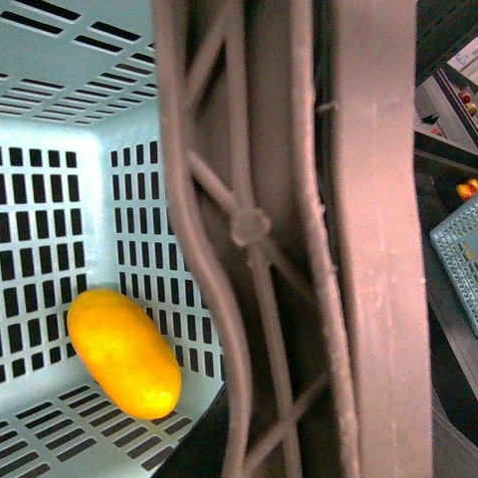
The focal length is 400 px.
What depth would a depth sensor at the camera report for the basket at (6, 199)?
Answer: 0.279 m
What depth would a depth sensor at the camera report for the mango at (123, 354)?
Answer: 0.272 m
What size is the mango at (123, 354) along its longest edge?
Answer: 0.109 m
